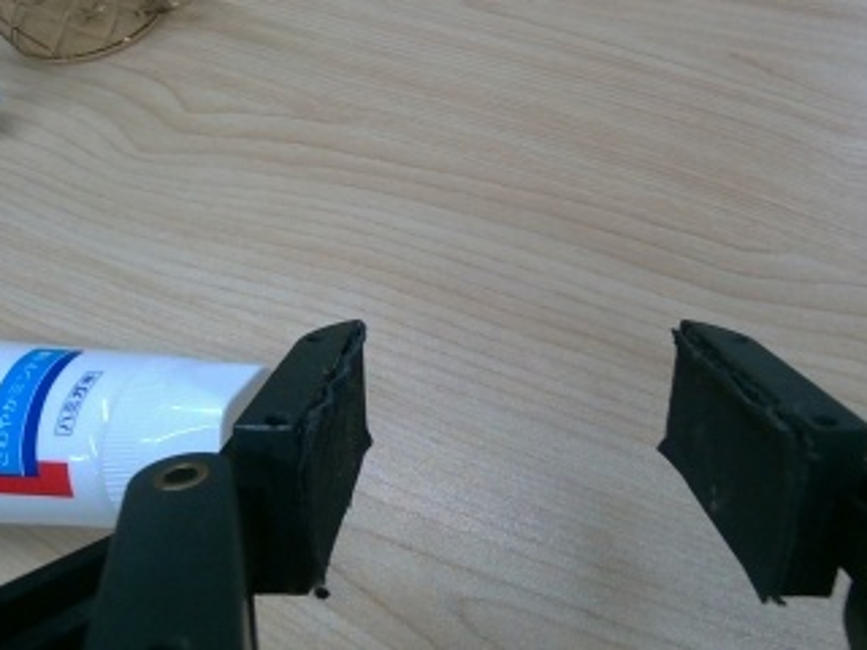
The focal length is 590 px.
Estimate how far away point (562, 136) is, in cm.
21.3
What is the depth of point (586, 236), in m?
0.188
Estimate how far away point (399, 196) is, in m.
0.201
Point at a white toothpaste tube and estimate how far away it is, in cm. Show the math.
Position in the image: (31, 423)
Edges: (78, 524), (81, 351)
Size in the image = √((81 - 78)² + (524 - 351)²) = 173 px
Actual size ≈ 3.8 cm
Depth = focal length × actual size / size in the image = 590 × 3.8 / 173 = 13.0 cm
